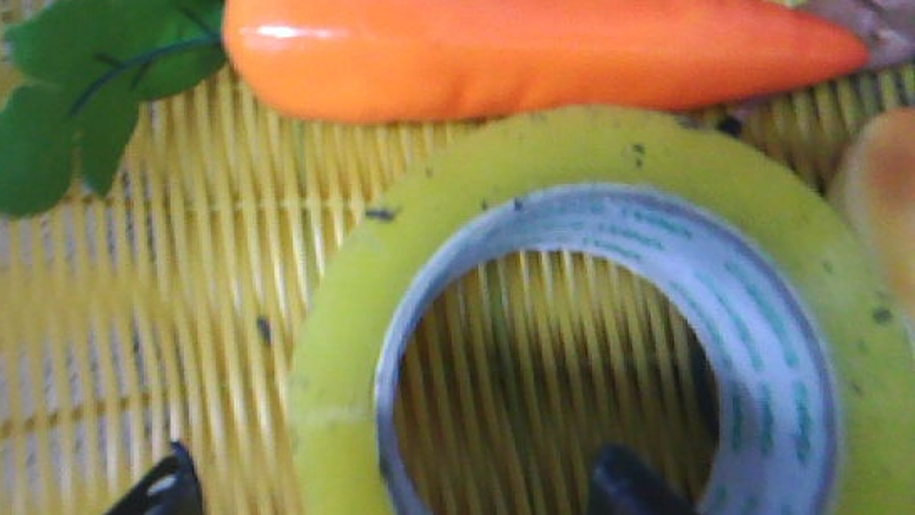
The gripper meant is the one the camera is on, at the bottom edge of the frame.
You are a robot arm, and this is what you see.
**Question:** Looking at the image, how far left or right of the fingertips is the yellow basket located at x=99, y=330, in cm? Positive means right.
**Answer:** -6.4

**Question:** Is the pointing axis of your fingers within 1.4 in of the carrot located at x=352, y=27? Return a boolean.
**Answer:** false

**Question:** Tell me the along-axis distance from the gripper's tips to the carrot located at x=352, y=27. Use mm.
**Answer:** 88

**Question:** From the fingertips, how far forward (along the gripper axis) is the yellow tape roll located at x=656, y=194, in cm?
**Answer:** 5.3

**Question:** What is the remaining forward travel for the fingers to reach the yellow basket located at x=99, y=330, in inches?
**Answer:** 2.8

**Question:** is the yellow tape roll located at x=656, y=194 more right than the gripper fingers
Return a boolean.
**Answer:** true

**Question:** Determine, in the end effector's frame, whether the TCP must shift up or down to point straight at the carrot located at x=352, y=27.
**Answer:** up

